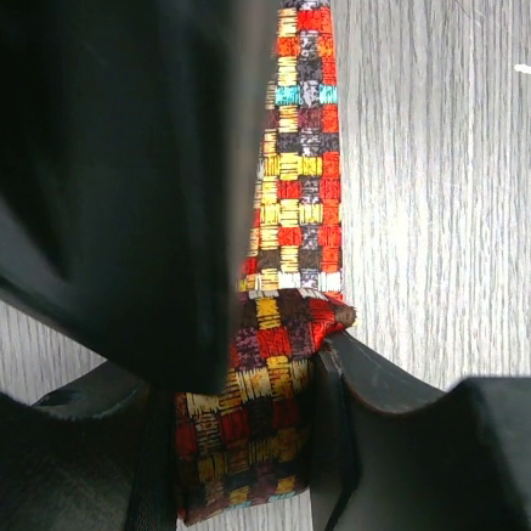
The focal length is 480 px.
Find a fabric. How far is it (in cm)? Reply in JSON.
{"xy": [242, 440], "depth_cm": 11.2}
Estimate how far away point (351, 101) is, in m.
0.150
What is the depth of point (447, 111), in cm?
15.1
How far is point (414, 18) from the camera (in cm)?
14.8
